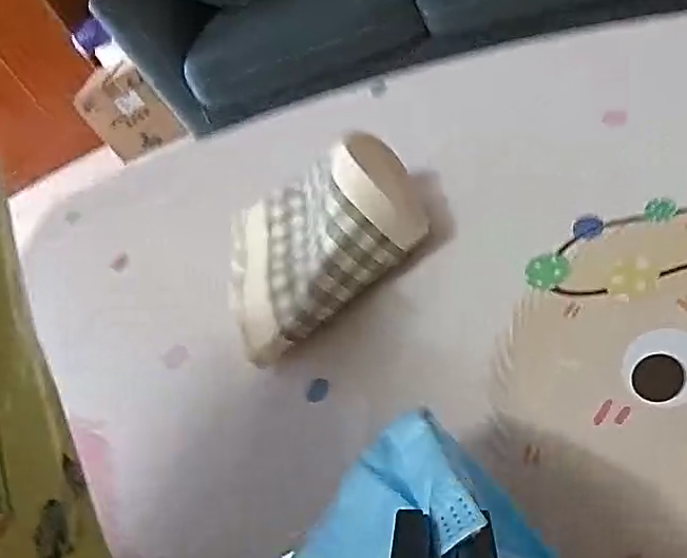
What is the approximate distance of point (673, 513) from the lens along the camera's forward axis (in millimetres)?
164

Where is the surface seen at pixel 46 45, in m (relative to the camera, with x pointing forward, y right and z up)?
(2.073, -1.086, 0.868)

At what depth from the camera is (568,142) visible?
0.940 feet

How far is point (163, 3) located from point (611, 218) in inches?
58.53

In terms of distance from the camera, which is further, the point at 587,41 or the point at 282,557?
the point at 587,41

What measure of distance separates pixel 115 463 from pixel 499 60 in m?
0.301

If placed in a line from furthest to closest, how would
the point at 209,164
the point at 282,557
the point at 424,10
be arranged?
the point at 424,10 → the point at 209,164 → the point at 282,557

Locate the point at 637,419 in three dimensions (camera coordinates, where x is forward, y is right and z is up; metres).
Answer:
(0.189, 0.094, -0.044)

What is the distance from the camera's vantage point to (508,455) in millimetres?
202

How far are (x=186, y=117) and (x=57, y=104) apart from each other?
993 millimetres

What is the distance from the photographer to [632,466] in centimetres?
17.9

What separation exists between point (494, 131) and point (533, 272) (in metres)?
0.100

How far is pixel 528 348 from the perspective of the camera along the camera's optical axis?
0.739 feet

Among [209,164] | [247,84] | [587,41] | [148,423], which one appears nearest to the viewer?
[148,423]

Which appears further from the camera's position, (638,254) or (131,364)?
(131,364)

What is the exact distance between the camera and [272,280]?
0.285 metres

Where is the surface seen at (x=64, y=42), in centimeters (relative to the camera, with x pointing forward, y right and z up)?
(206.3, -100.8, 86.5)

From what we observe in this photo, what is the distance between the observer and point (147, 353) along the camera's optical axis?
1.081 ft

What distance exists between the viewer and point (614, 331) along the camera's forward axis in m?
0.213

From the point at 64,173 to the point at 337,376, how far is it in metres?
2.580

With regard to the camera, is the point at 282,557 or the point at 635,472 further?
the point at 282,557

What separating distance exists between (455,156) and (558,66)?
0.279 ft

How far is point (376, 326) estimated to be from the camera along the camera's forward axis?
26.6cm
